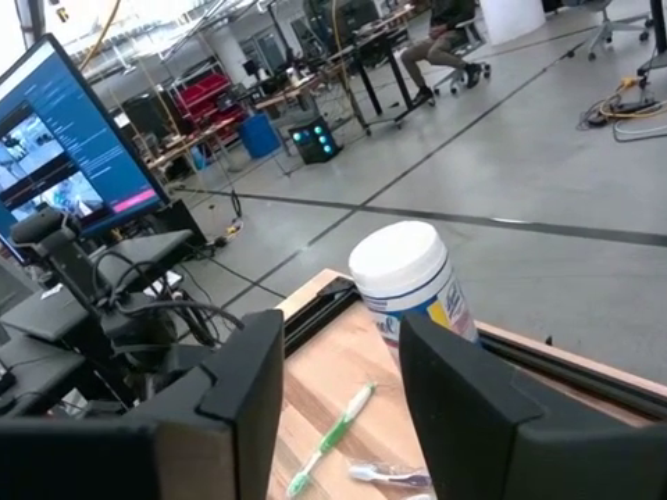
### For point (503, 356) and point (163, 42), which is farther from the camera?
Point (163, 42)

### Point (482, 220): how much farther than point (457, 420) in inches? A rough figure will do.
Around 104 inches

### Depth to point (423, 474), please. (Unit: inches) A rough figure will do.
Around 20 inches

